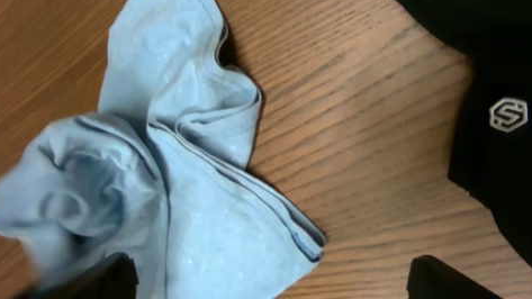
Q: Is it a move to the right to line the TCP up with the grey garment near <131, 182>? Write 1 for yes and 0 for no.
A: 0
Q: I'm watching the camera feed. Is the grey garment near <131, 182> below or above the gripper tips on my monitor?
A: above
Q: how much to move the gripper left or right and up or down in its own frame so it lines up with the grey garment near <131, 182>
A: 11.1 cm left / 7.7 cm down
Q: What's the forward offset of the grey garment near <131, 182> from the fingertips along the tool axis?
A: 17.3 cm
